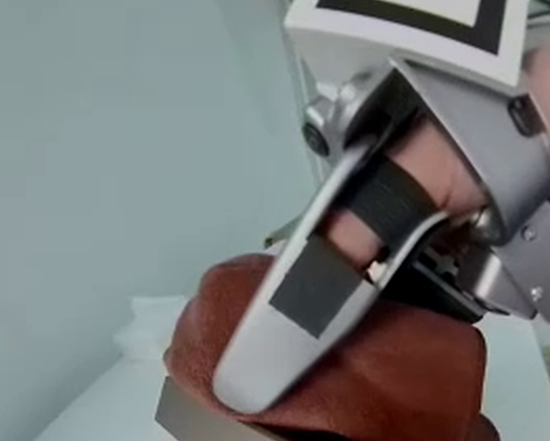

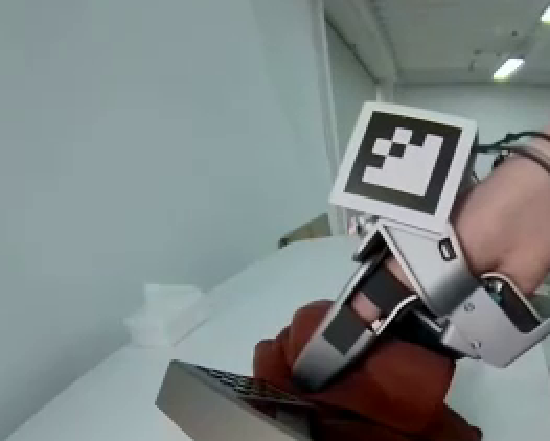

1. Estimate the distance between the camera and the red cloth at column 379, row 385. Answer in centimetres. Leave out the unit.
17.1
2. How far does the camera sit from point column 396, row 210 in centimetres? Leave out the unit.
15.4
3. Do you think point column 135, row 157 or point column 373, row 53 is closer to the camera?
point column 135, row 157
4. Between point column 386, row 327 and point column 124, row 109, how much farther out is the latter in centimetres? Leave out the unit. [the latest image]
52.0
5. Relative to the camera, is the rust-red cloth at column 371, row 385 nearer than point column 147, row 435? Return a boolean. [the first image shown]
True
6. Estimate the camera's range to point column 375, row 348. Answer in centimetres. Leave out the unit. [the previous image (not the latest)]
11.4
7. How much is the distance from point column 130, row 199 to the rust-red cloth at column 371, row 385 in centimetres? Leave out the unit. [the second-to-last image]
70.8
